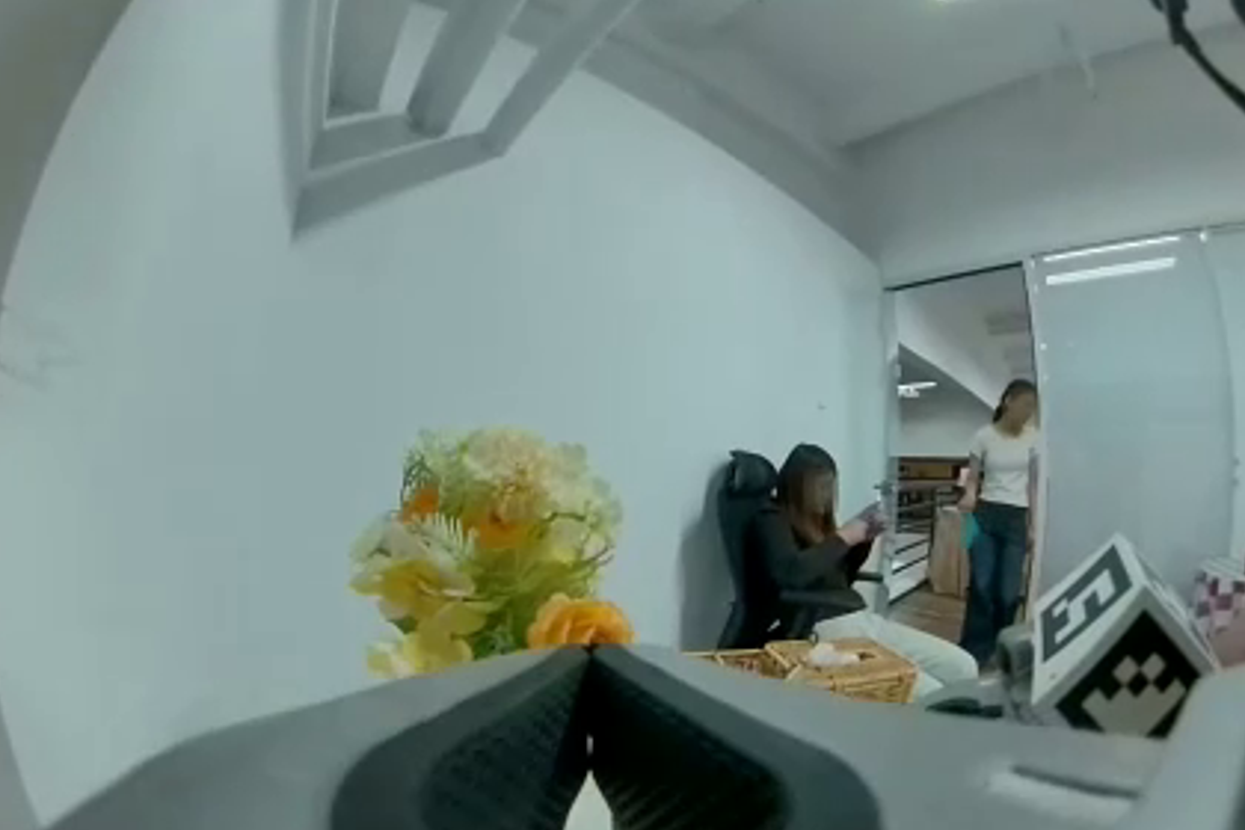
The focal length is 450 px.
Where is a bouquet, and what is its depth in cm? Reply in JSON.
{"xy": [490, 555], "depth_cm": 20.6}
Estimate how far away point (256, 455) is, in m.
0.882
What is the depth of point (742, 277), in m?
1.846
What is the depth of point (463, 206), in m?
1.173
